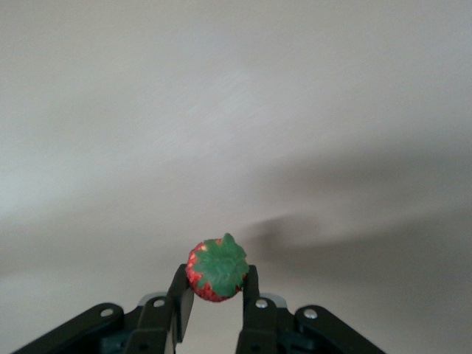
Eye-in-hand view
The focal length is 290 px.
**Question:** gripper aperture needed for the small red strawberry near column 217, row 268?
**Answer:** Looks like 3.1 centimetres.

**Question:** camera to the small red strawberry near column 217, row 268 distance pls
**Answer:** Around 14.1 centimetres.

